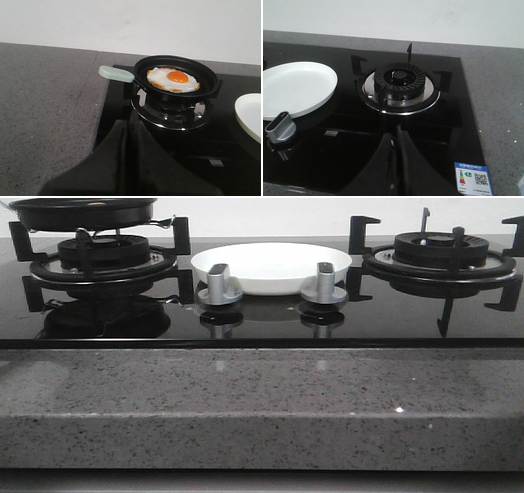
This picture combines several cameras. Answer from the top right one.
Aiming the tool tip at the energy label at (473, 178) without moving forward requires 4 inches to the right and 5 inches down.
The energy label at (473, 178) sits 11 inches from the camera.
